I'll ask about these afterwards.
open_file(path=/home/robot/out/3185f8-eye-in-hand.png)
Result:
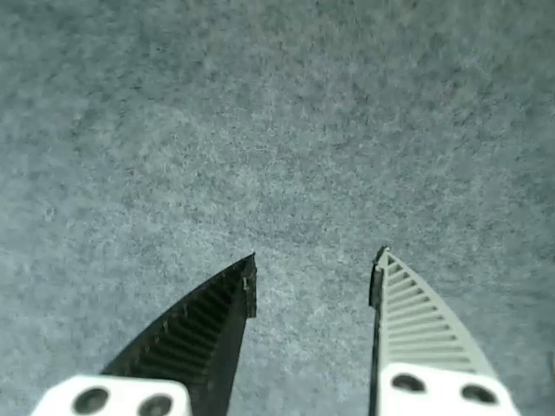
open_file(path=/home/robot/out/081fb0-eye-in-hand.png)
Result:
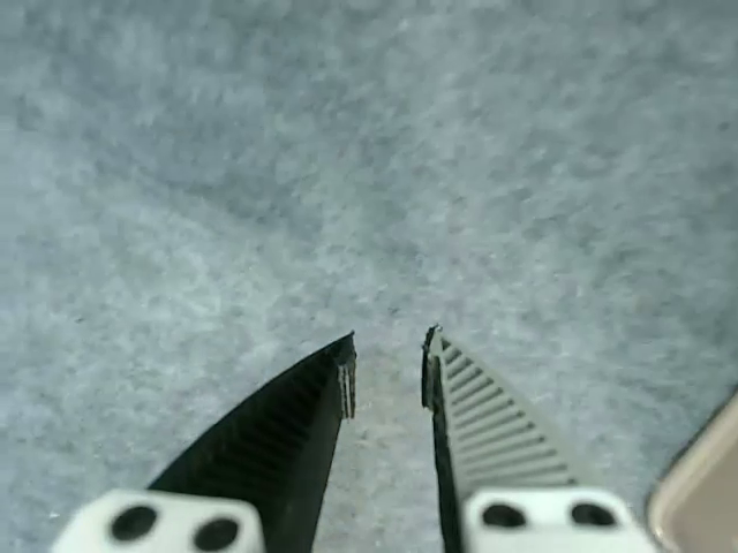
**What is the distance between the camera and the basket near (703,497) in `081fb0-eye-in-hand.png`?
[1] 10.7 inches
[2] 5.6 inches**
[2]

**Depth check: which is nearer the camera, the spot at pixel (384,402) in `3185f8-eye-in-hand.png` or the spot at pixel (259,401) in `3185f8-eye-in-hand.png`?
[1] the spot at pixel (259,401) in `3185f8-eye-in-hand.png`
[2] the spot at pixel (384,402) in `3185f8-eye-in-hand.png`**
[2]

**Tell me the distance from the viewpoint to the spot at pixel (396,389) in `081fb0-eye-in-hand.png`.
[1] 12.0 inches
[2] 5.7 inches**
[2]

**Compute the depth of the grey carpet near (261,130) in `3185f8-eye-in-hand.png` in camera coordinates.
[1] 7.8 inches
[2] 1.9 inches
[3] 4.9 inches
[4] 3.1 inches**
[1]

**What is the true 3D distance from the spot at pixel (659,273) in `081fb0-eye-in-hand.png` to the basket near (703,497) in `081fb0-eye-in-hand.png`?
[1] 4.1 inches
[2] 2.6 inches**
[2]

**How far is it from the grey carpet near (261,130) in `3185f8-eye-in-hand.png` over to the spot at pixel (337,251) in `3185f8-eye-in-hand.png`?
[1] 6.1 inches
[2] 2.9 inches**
[2]

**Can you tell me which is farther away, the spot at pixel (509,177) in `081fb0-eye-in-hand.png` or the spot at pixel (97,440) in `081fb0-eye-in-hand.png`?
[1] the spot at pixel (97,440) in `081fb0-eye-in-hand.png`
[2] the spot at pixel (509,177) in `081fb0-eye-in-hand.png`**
[1]

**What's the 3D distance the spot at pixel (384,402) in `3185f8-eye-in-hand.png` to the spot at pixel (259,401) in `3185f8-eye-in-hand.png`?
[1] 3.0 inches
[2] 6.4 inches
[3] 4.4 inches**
[2]

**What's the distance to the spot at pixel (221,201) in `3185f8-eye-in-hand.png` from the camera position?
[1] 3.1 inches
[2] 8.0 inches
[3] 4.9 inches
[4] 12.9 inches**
[2]

